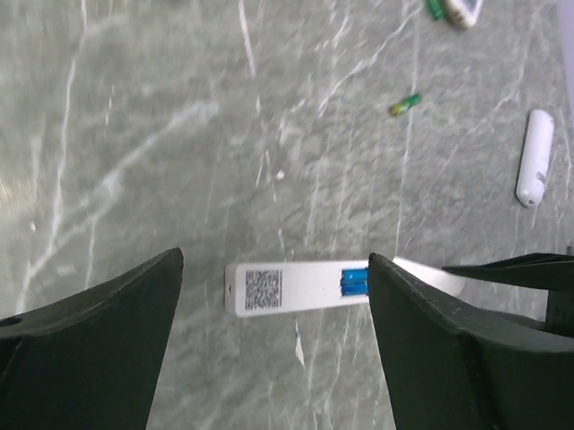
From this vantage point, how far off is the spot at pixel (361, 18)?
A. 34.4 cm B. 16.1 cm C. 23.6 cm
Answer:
A
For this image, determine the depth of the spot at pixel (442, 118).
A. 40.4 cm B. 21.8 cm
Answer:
A
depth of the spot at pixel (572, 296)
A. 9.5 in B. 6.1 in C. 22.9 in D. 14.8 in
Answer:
A
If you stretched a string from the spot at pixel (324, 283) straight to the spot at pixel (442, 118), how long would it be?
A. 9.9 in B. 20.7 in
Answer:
A
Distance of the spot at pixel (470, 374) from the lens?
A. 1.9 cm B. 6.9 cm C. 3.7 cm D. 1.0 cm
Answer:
B
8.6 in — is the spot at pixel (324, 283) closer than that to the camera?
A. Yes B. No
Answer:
B
